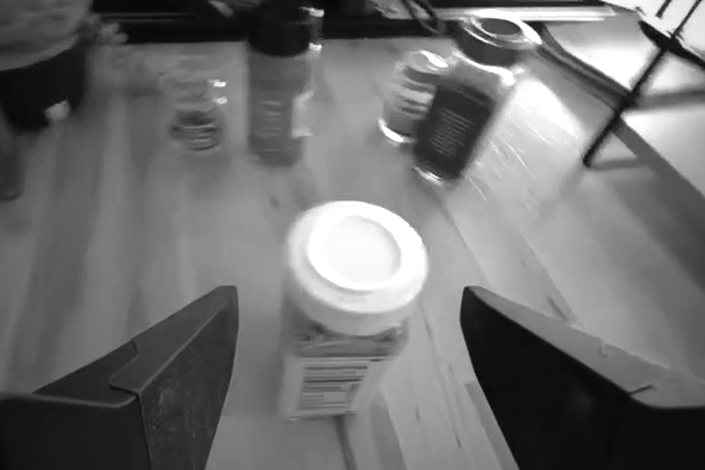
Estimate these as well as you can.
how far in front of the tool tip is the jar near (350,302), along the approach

About 0.016 m.

